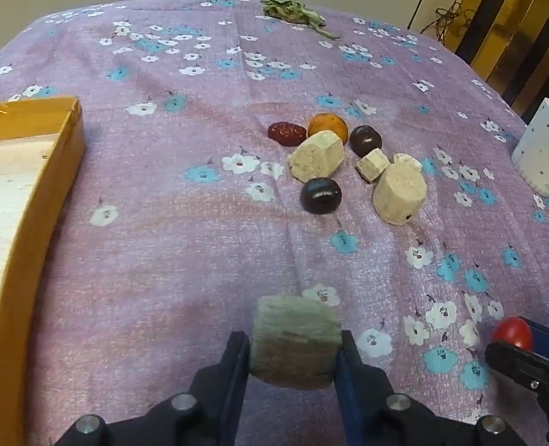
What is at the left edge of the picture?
It is part of an open container with a yellow rim and a pale inside.
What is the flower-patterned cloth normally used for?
Covering and protecting a surface
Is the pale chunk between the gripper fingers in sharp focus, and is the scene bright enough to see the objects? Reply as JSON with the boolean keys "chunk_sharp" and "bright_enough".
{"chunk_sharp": false, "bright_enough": true}
From the camera's point of view, which is nearer: the grey-beige block at (297, 341) or the red date at (286, 133)?
The nearer one is the grey-beige block.
How far does the camera sit from the surface at (189, 252)?
Looks like 7.1 in.
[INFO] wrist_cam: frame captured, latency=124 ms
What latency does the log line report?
124 ms
